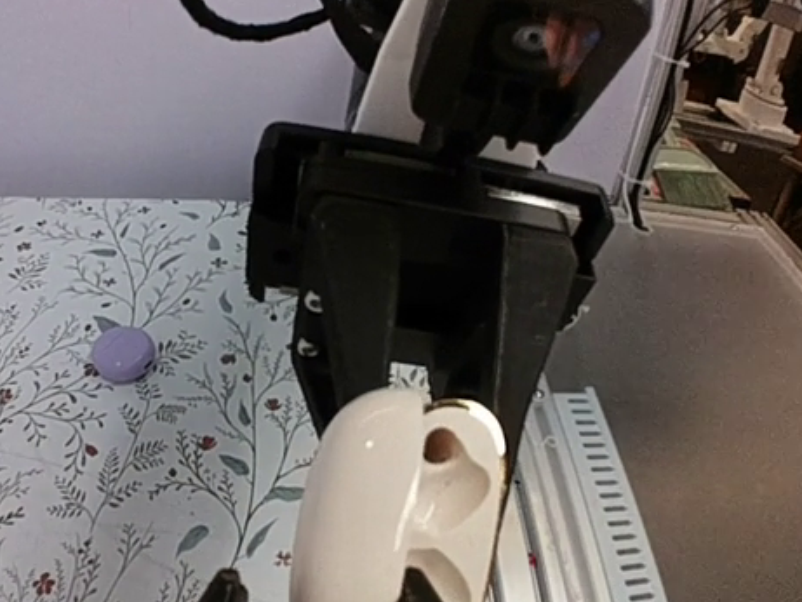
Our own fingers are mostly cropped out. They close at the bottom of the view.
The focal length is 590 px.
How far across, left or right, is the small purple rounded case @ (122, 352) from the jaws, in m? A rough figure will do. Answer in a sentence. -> The lateral shift required before the jaws line up with the small purple rounded case @ (122, 352) is 0.15 m left.
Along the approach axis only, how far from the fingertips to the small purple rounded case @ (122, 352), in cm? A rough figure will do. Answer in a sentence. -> Looking down the gripper's axis, the fingertips are behind the small purple rounded case @ (122, 352) by 30 cm.
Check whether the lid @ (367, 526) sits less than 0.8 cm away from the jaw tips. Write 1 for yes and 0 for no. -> 0
